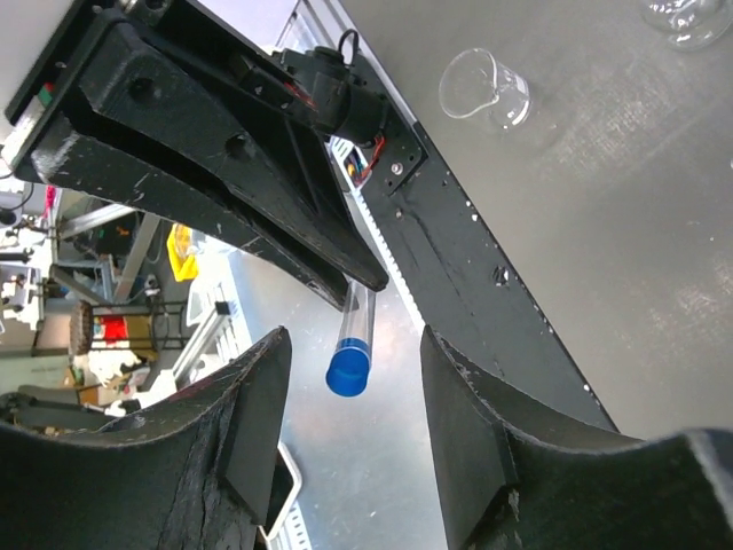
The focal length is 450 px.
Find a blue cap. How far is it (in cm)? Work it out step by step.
Pixel: (347, 375)
Endpoints: (343, 395), (352, 347)
Apparent span = √((352 - 343)² + (395 - 347)²) = 49 px
Real span ≈ 1.5 cm
Distance from the camera = focal length · real span / apparent span = 450 · 1.5 / 49 = 13.8 cm
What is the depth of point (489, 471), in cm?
7.1
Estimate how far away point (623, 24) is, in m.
0.350
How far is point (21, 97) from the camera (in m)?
0.128
